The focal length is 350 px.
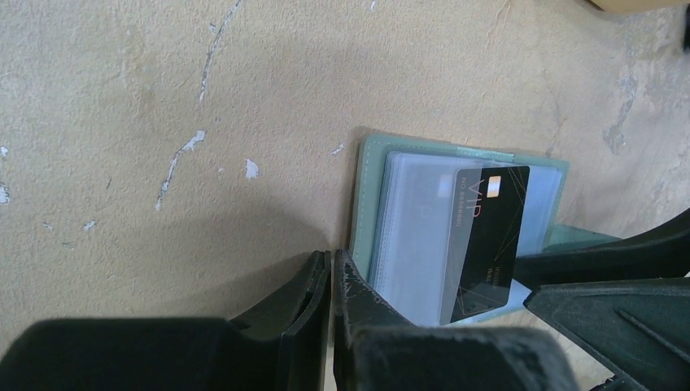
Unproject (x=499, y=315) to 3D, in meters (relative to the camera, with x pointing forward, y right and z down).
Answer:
(0.211, 0.090, 0.071)

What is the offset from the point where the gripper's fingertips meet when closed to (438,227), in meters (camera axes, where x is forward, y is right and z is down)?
(0.019, 0.050, -0.011)

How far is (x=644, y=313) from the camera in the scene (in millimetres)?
152

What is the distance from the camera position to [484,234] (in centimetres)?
18.3

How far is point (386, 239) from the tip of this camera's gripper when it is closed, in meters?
0.03

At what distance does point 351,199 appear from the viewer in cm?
15.4

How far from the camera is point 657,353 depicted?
152 millimetres

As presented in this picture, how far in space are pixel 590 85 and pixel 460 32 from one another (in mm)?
124

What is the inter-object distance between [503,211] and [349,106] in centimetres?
10.3

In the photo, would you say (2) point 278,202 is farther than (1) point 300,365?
Yes

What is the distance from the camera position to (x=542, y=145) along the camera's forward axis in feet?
0.71

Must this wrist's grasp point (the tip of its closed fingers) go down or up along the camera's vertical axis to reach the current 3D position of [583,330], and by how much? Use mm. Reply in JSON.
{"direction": "down", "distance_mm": 36}

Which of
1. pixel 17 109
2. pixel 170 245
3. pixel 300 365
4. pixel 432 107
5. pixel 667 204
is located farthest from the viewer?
pixel 667 204

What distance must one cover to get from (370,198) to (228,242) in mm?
62

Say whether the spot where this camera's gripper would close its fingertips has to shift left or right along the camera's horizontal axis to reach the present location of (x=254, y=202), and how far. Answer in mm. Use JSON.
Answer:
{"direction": "left", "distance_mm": 29}

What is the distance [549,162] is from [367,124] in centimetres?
14.0

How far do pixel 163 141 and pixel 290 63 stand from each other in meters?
0.05

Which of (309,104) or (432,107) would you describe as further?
(432,107)

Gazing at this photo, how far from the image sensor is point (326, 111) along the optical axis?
0.14 metres

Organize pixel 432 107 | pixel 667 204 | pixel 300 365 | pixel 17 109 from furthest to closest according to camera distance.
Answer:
1. pixel 667 204
2. pixel 432 107
3. pixel 17 109
4. pixel 300 365

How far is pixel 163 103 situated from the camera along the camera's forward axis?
111mm

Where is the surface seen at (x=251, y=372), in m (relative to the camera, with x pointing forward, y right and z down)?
(0.045, -0.013, 0.023)

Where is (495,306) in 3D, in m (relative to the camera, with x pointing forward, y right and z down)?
(0.202, 0.084, 0.062)

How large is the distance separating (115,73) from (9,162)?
3.7 cm

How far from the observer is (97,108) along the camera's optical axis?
103 mm

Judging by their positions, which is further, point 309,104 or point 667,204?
point 667,204

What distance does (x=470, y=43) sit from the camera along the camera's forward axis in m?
0.17
